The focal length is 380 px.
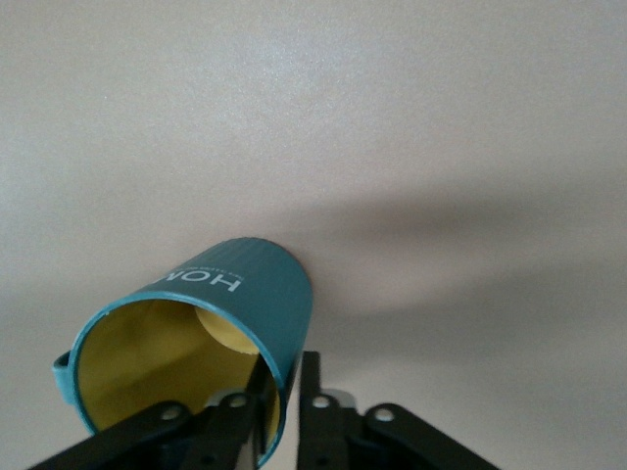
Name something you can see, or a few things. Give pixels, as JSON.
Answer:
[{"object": "cup", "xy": [211, 313]}]

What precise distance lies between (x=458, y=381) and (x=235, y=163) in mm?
179

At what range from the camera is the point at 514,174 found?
0.630ft

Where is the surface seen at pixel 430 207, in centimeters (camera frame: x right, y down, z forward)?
(6.1, -1.6, 20.1)

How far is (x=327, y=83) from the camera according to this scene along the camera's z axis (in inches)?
7.66

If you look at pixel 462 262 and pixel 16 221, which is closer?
pixel 462 262

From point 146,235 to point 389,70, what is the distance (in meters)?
0.17

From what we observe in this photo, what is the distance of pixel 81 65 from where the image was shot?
209 mm

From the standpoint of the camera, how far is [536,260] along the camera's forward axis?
20.0 centimetres

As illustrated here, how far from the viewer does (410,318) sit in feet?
0.71

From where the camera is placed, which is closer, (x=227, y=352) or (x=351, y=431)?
(x=351, y=431)

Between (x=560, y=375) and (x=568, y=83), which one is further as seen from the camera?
(x=560, y=375)

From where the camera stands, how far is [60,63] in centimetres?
21.0

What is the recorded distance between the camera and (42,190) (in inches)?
8.99

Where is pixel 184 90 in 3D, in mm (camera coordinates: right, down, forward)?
(-71, -79, 205)

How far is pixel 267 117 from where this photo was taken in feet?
0.66

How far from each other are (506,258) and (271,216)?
0.13 m

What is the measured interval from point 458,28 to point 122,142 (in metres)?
0.19
